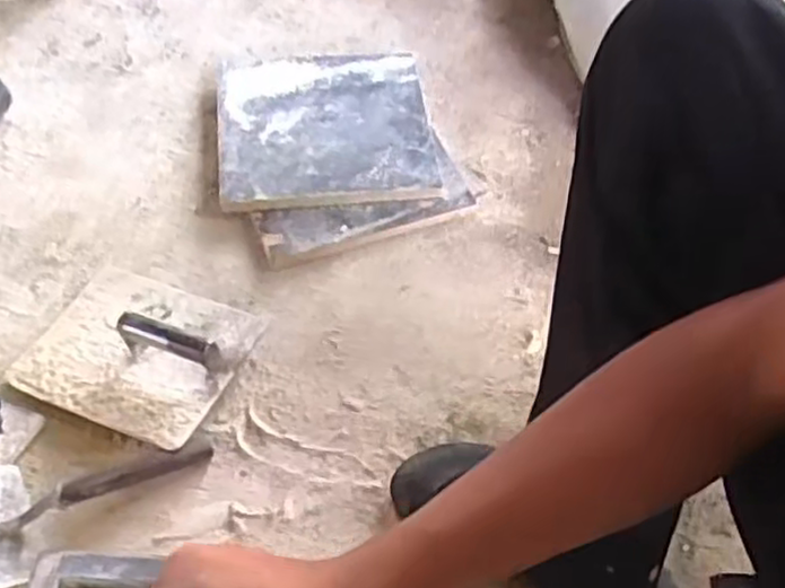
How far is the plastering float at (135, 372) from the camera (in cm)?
77.9
